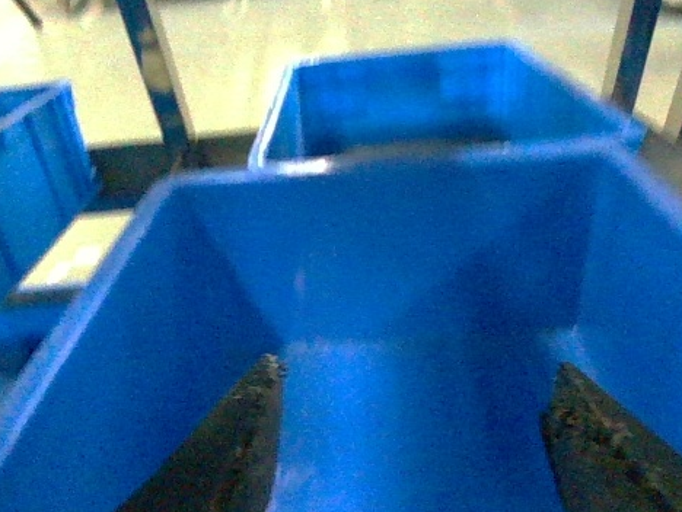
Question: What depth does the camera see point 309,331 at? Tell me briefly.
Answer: 52.5 centimetres, roughly.

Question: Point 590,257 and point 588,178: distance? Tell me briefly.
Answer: Straight line: 6.5 centimetres.

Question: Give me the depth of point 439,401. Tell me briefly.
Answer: 46.6 centimetres, roughly.

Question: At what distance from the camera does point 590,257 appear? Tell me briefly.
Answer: It's roughly 46.0 centimetres from the lens.

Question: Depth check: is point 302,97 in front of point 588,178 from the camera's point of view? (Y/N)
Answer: N.

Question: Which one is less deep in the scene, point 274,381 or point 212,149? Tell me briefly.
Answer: Point 274,381 sits closer.

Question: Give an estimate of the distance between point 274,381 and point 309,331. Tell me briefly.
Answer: Somewhere around 43.6 centimetres.

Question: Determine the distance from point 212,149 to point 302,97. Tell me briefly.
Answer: Just about 16.2 centimetres.

